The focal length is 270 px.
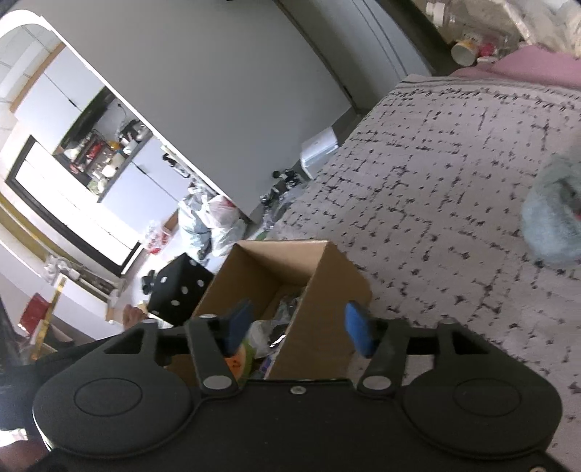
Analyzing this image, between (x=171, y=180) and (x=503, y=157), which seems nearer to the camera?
(x=503, y=157)

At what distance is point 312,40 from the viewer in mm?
1168

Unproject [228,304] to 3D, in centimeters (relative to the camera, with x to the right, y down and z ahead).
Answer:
(-8.3, 7.8, 31.4)

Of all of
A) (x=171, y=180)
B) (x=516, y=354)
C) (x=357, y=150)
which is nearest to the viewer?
(x=516, y=354)

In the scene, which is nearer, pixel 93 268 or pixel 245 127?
pixel 245 127

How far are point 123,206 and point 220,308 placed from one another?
2.31 m

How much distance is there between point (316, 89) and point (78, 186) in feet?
8.12

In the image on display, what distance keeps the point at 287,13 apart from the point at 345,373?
1544 mm

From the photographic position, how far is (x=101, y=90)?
1.66m

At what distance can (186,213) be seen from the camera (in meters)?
1.46

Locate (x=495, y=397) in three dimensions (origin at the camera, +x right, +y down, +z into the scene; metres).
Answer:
(0.045, 0.036, 0.041)

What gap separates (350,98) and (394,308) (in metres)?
1.49

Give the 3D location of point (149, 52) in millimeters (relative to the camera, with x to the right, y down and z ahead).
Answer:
(-656, -826, 851)

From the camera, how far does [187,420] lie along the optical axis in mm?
42

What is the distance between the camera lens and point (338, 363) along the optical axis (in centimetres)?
22.7

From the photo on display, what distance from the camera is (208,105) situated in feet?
3.58

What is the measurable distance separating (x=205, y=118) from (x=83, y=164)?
75.49 inches

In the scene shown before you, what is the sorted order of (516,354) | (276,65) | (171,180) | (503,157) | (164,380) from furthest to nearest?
1. (171,180)
2. (276,65)
3. (503,157)
4. (516,354)
5. (164,380)

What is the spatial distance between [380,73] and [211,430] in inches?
54.84

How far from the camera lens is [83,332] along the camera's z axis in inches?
42.93

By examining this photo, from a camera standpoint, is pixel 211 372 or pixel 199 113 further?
pixel 199 113

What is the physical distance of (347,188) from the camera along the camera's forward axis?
0.39 meters

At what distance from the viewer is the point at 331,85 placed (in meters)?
1.34
